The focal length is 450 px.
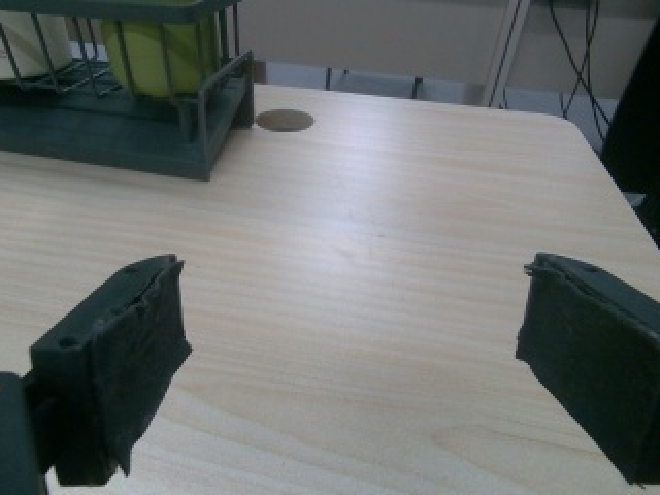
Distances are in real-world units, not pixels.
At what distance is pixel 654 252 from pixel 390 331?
0.564 ft

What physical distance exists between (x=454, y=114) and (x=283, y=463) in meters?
0.35

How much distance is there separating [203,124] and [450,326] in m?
0.18

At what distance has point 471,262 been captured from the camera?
24.4 centimetres

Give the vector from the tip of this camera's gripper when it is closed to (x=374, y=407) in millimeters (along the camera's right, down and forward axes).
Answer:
(12, 54, 58)

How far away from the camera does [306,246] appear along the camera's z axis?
0.25 metres

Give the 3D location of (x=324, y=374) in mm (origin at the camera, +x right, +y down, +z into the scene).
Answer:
(-2, 51, 181)

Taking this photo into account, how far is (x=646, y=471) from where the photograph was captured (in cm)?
7.2

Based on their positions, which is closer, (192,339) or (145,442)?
(145,442)

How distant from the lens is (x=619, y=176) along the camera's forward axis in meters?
1.29

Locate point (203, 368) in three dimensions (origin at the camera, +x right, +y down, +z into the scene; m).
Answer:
(-0.051, 0.049, 0.179)

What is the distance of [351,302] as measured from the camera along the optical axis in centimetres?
21.4

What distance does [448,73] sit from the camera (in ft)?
4.93

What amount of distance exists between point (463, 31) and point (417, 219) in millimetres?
1364

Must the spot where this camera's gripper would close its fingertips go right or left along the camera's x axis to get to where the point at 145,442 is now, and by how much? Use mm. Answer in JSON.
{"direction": "left", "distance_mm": 69}

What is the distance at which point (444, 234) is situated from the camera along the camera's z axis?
0.26 meters

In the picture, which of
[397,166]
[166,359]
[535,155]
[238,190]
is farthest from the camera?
[535,155]

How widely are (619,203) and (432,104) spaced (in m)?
0.19

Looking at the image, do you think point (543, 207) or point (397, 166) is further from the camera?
point (397, 166)

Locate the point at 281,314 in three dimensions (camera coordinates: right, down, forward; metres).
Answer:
(-0.022, 0.031, 0.205)

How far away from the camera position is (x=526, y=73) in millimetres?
1448

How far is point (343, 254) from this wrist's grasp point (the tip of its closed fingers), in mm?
130

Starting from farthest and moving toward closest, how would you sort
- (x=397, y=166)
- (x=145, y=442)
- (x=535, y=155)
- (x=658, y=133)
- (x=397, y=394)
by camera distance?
(x=658, y=133) > (x=535, y=155) > (x=397, y=166) > (x=397, y=394) > (x=145, y=442)

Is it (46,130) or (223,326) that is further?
(46,130)

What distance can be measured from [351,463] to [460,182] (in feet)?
0.71

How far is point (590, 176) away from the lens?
33.1 cm

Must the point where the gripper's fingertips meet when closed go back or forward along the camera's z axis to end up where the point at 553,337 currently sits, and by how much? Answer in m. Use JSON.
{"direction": "back", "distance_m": 0.022}
